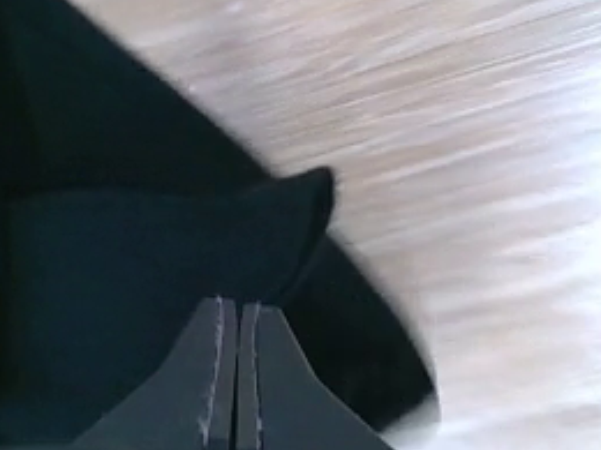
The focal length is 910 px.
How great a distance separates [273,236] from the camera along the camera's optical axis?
0.234 m

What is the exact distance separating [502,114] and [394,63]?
3.0 cm

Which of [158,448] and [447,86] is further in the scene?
[447,86]

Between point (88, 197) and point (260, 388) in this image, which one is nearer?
point (260, 388)

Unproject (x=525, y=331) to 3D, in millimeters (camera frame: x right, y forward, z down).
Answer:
(58, 237, 27)

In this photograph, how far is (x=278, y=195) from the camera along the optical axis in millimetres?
233

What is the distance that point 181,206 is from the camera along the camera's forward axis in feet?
0.776

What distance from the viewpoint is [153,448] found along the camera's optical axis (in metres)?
0.085

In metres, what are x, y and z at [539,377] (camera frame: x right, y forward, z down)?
(0.062, 0.239, 0.040)

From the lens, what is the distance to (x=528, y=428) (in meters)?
0.242

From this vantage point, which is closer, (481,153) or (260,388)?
(260,388)

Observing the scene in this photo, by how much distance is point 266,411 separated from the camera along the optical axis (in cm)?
9.6

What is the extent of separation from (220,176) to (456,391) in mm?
84

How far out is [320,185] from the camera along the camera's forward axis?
0.233m

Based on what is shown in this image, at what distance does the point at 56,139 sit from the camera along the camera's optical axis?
0.786ft

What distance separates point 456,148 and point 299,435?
0.494ft

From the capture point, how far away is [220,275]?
9.33 inches

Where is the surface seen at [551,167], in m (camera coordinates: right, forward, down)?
(0.062, 0.229, -0.014)

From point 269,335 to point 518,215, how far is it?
0.400 ft

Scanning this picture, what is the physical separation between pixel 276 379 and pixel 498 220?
0.451 feet

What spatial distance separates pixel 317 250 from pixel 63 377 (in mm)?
79
